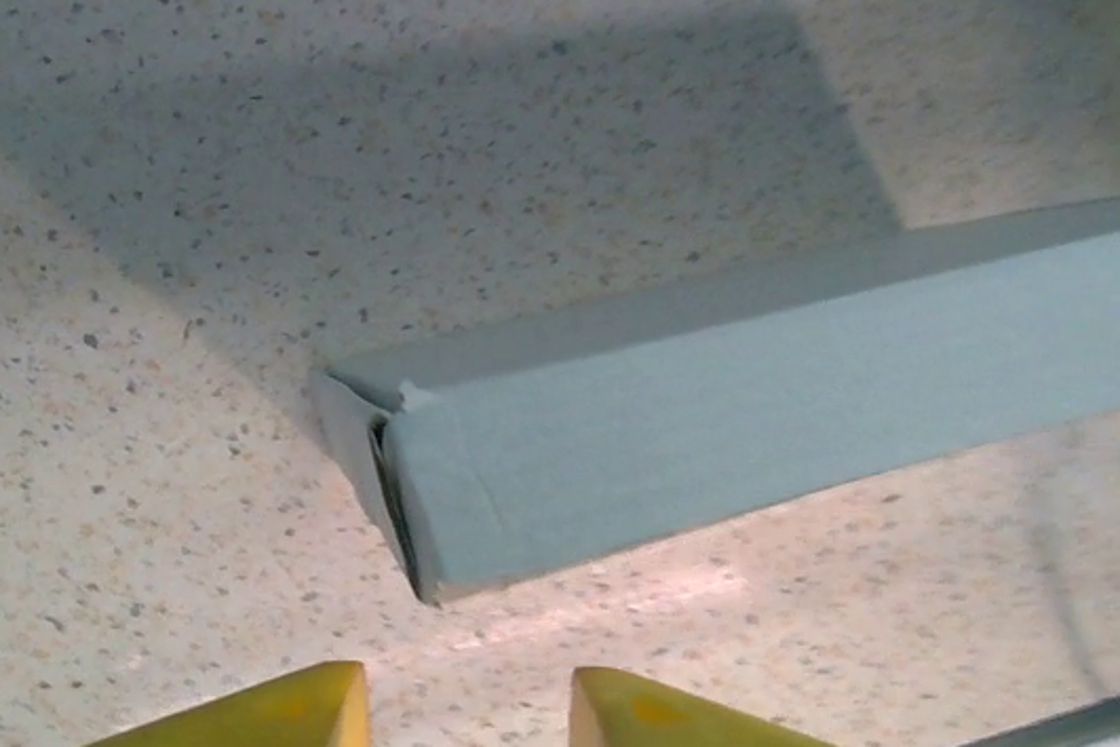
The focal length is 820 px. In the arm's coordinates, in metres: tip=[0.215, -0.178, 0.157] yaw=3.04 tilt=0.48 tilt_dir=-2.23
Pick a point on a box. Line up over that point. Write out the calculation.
Box: at (732, 399)
Going straight down, the gripper lands at: (335, 493)
Offset right in the picture ≈ 0.041 m
Offset up in the picture ≈ 0.033 m
Picture right, in the arm's axes = (cos(yaw), sin(yaw)) = (cos(3.04), sin(3.04)) = (-0.995, 0.101)
Picture up, in the arm's axes = (-sin(yaw), cos(yaw)) = (-0.101, -0.995)
Move = offset right × picture right + offset up × picture up = 0.041 × (-0.995, 0.101) + 0.033 × (-0.101, -0.995) = (-0.044, -0.029) m
Target = tip + move = (0.215, -0.178) + (-0.044, -0.029) = (0.171, -0.207) m
Distance to move = √((-0.044)² + (-0.029)²) = 0.053 m
Lined up already (within 0.02 m)? 0.053 ≥ 0.02, so no
